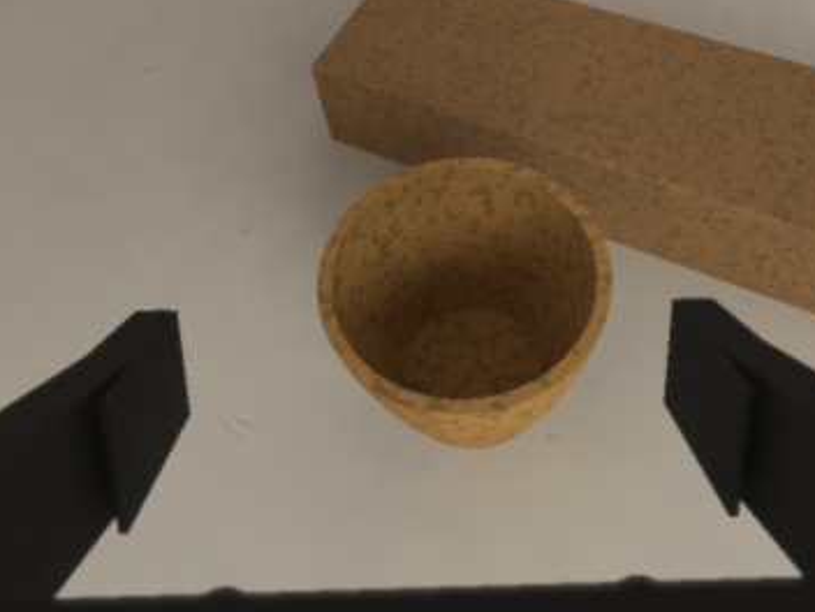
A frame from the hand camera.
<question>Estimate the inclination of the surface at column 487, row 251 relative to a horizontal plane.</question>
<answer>78 deg</answer>
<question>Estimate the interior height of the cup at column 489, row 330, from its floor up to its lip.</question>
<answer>6 centimeters</answer>
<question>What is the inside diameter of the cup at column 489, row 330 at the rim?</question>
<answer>7 centimeters</answer>
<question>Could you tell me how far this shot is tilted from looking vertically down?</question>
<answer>29 deg</answer>
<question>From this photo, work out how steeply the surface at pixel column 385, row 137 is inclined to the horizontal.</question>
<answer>90 deg</answer>
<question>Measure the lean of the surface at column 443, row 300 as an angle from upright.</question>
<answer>15 deg</answer>
